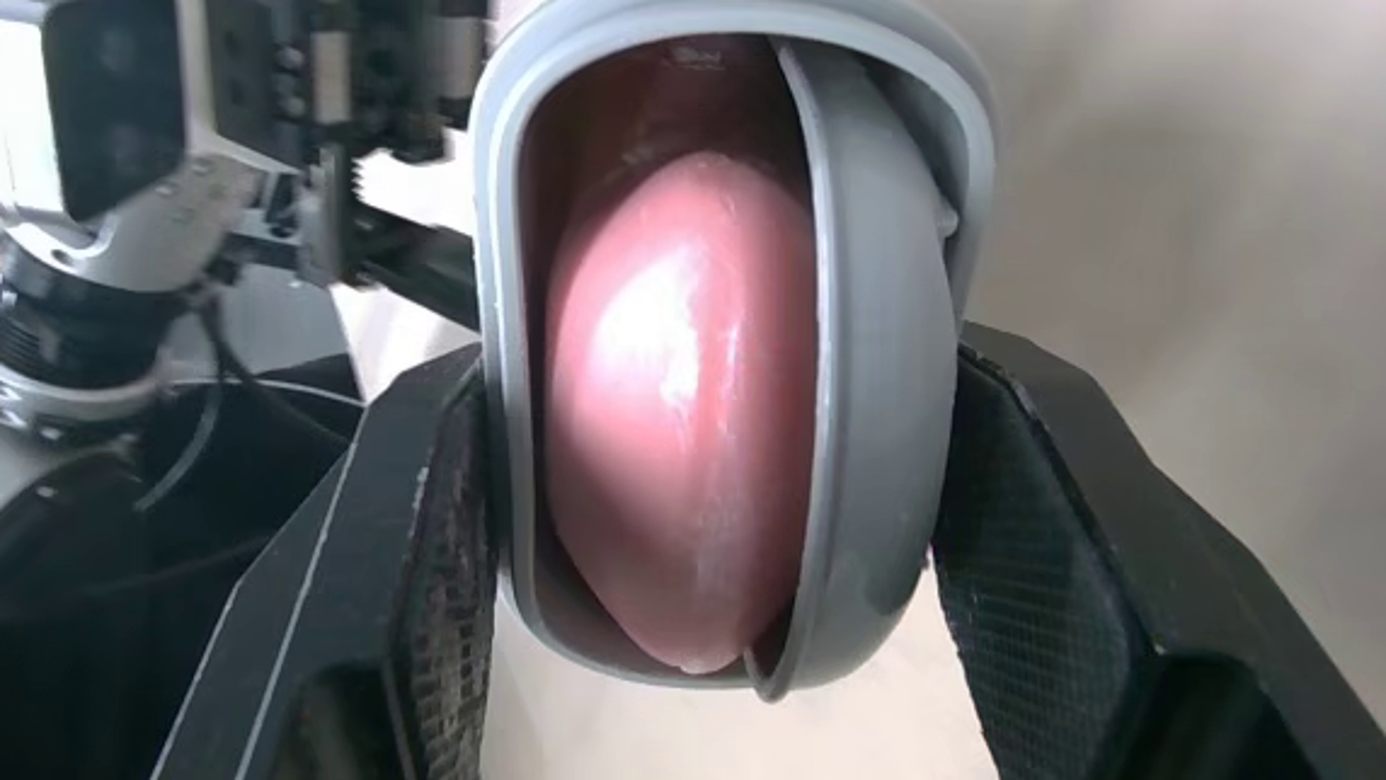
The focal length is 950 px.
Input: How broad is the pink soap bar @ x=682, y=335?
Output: ~20 mm.
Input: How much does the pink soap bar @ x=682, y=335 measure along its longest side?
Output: ~38 mm.
